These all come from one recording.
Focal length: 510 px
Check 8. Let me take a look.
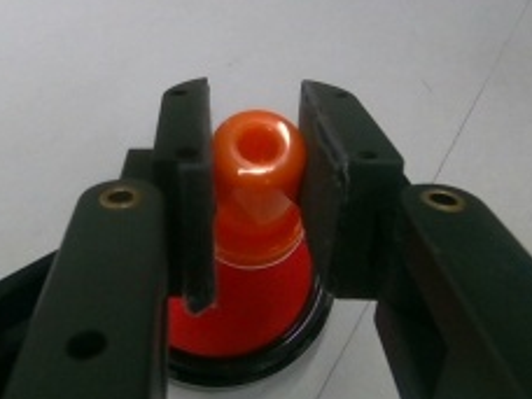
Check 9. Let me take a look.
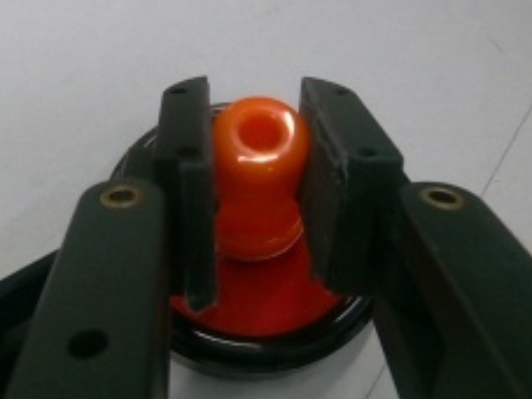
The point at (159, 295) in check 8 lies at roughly 0.06 metres from the camera.
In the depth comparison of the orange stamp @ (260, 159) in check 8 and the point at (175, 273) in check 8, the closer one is the point at (175, 273) in check 8.
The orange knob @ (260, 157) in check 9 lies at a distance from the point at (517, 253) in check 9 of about 0.05 metres.
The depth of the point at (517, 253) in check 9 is 0.07 metres.
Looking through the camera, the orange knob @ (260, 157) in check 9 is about 0.10 metres away.
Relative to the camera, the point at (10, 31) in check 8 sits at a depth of 0.19 metres.
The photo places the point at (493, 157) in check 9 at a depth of 0.15 metres.
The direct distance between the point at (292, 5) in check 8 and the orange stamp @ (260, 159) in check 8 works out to 0.14 metres.
